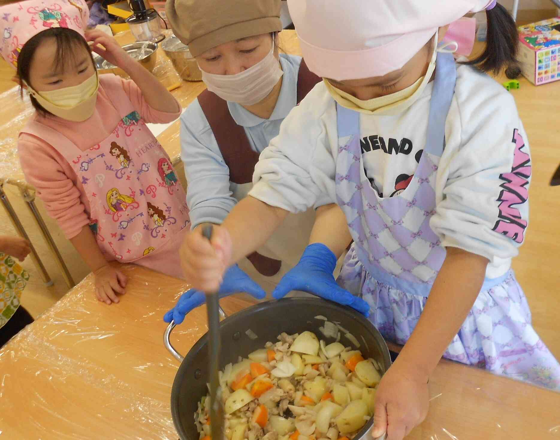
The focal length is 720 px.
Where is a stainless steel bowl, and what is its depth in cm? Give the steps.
Position in the image: (134, 52)
Endpoints: (96, 67), (157, 50)
Span in the image = sqrt((157 - 96)**2 + (67 - 50)**2) = 63 px
True span ~ 16.9 cm
Depth = focal length * true span / span in the image = 720 * 16.9 / 63 = 193.1 cm
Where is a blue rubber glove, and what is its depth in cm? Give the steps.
Position in the image: (225, 290)
Endpoints: (163, 316), (252, 280)
Span in the image = sqrt((252 - 163)**2 + (316 - 280)**2) = 96 px
True span ~ 14.6 cm
Depth = focal length * true span / span in the image = 720 * 14.6 / 96 = 109.5 cm
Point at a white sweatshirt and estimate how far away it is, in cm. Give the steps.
Position in the image: (397, 150)
Endpoints: (268, 148), (530, 177)
Span in the image = sqrt((530 - 268)**2 + (177 - 148)**2) = 264 px
True span ~ 33.4 cm
Depth = focal length * true span / span in the image = 720 * 33.4 / 264 = 91.1 cm
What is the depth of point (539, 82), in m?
2.283
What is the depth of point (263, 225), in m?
1.032
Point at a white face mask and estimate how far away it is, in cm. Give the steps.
Position in the image: (393, 98)
Endpoints: (343, 106), (455, 49)
Span in the image = sqrt((455 - 343)**2 + (106 - 49)**2) = 126 px
True span ~ 16.0 cm
Depth = focal length * true span / span in the image = 720 * 16.0 / 126 = 91.4 cm
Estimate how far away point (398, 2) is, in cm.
81.3
